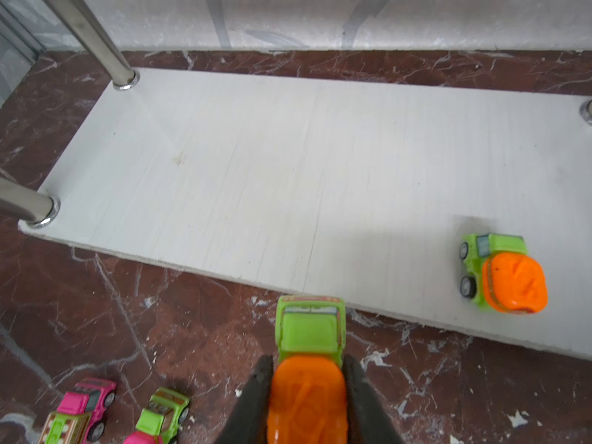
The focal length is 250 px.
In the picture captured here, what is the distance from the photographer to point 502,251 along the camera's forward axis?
139 mm

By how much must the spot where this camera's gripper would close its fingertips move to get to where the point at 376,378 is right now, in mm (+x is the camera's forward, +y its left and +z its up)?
(111, -65, -71)

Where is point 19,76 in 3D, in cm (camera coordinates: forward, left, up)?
(49.8, 52.5, 26.1)

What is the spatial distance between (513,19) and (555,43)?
6.7cm

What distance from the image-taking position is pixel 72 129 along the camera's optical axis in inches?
14.83

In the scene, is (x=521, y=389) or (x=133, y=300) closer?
(x=521, y=389)

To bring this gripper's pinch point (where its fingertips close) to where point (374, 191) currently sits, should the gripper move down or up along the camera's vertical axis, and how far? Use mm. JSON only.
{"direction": "up", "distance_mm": 73}

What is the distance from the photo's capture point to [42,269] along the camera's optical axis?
0.291 m

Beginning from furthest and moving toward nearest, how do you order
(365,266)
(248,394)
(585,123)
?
(585,123) > (365,266) > (248,394)

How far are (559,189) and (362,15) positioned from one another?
0.324m

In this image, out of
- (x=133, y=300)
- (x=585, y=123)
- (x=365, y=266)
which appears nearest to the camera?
(x=365, y=266)

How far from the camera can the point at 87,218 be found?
227 mm

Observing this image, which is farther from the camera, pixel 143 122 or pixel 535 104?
pixel 143 122

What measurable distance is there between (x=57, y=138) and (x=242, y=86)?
1.005 ft

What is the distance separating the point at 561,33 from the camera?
323 millimetres

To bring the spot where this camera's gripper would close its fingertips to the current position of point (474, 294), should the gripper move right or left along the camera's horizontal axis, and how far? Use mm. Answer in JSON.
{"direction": "right", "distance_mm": 109}

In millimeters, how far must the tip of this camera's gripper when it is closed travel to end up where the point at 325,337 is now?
19

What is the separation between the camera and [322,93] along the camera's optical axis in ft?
0.810

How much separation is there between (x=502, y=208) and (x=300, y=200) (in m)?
0.151

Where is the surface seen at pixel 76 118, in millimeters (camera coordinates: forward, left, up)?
(384, 325, 144)

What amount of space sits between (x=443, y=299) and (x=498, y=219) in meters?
0.071

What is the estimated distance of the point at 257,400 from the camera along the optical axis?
71 mm

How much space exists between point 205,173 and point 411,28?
0.354 meters

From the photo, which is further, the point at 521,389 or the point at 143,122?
the point at 143,122

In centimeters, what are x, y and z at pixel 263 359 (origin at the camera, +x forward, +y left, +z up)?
(8.9, 1.1, -4.6)

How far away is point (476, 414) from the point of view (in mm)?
187

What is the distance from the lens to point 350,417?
0.071m
